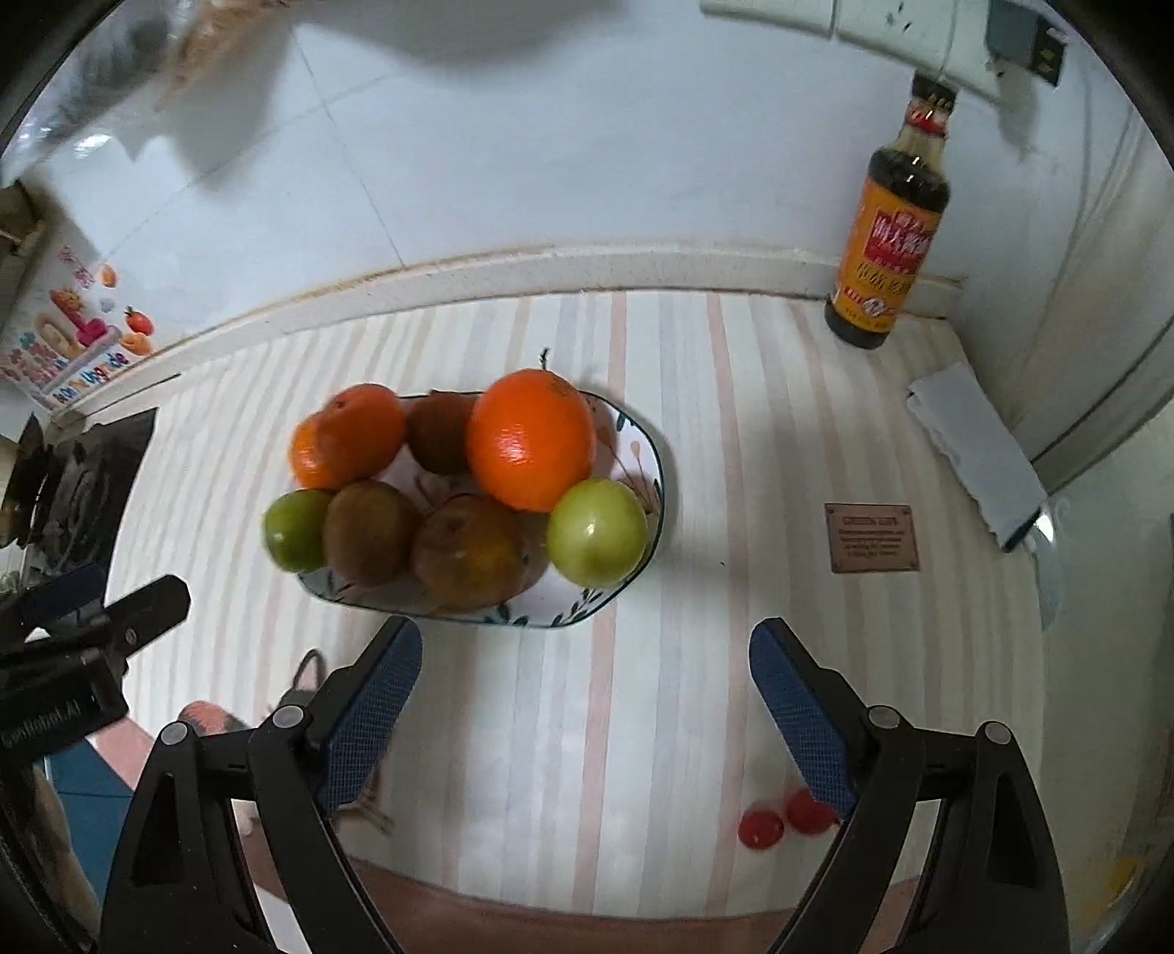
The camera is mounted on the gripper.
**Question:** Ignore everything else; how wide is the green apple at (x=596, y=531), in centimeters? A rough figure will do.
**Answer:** 5 cm

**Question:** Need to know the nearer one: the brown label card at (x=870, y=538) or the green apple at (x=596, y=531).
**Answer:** the green apple

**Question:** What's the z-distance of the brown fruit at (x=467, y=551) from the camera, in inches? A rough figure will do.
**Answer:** 9 in

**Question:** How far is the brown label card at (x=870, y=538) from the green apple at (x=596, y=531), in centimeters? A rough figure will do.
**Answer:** 19 cm

